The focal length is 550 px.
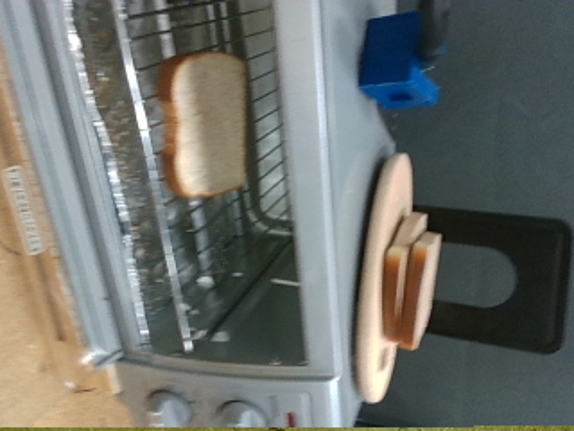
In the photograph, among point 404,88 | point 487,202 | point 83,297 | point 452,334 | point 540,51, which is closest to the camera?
point 404,88

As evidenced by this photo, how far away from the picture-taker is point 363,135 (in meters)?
0.399

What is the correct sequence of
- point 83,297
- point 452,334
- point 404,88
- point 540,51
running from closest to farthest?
point 404,88 → point 83,297 → point 452,334 → point 540,51

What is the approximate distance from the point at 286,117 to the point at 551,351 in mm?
319

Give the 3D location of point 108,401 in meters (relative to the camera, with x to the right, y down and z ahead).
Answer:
(-0.186, 0.187, 0.549)

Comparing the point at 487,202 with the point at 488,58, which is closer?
the point at 488,58

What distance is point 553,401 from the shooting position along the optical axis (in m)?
0.693

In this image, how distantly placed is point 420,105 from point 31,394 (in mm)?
385

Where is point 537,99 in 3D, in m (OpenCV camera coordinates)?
(0.253, -0.119, 0.578)

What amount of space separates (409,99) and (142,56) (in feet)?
0.677

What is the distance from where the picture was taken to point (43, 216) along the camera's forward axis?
0.366m

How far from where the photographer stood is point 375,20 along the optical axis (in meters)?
0.374

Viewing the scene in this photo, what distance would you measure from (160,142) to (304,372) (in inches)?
7.72

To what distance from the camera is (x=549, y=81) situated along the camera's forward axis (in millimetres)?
567

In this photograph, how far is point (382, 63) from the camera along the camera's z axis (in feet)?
1.193

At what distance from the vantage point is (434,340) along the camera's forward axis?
72.9cm

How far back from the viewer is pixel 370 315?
408 millimetres

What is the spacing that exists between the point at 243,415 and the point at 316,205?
0.578ft

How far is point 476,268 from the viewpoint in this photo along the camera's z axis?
672mm

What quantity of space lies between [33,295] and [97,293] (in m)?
0.070

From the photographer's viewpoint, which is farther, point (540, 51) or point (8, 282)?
point (540, 51)

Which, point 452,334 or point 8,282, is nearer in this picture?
point 8,282

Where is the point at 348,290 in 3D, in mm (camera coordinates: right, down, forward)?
(39, 56, 403)
